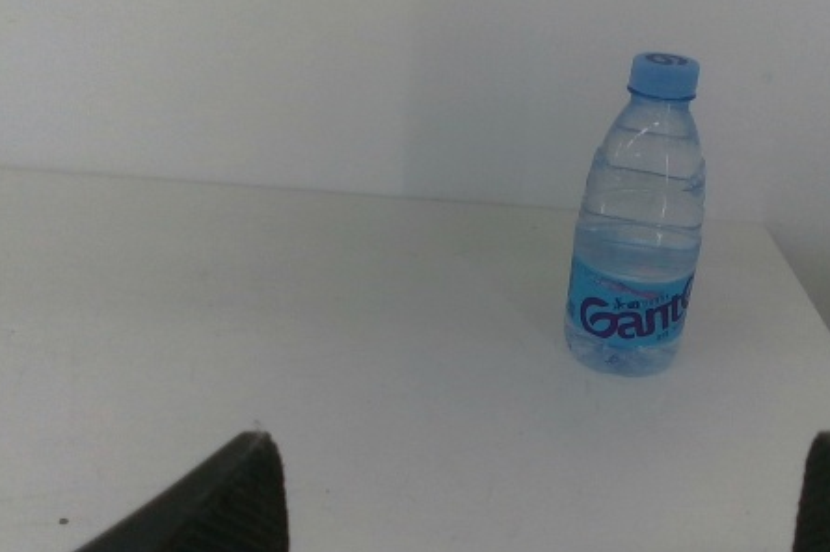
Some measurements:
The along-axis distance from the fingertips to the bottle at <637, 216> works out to 11.5 inches.
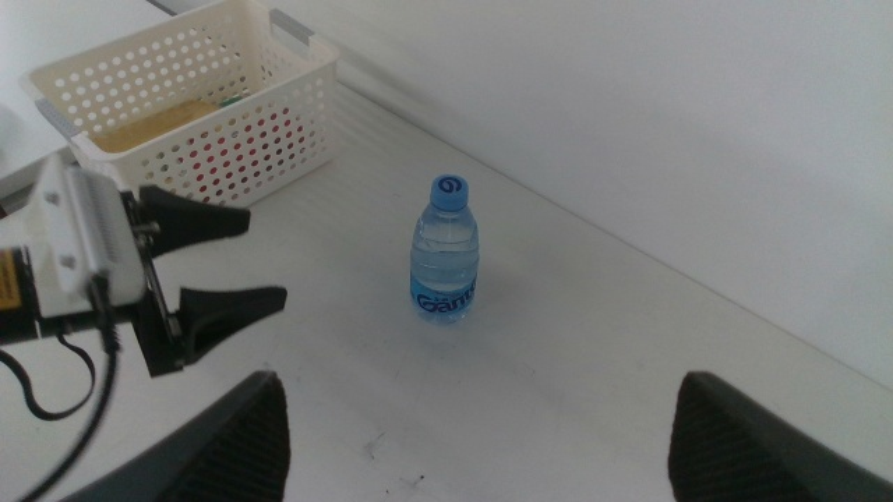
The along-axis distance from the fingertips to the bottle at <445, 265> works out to 16.6 inches.
